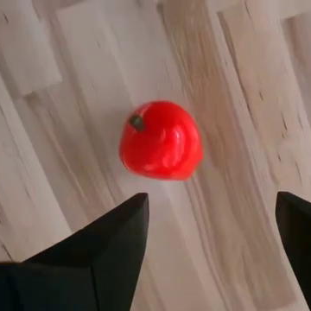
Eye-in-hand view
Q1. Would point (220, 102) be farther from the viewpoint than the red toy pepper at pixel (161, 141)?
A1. Yep

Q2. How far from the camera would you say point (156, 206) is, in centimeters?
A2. 24.3

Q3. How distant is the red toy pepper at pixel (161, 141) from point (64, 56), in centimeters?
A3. 11.3

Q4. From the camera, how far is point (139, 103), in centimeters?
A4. 23.2

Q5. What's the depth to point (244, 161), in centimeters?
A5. 23.3

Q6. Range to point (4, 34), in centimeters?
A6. 23.0

